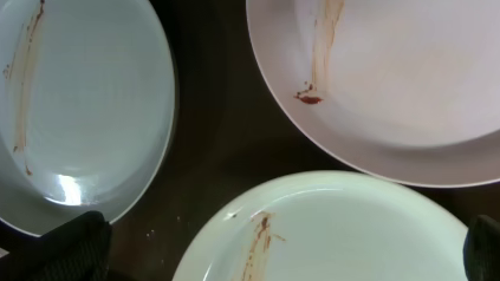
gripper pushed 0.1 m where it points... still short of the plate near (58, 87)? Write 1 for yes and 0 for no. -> 1
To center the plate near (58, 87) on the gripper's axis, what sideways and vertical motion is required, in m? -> left by 0.162 m, then down by 0.038 m
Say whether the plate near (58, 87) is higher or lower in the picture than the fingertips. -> higher
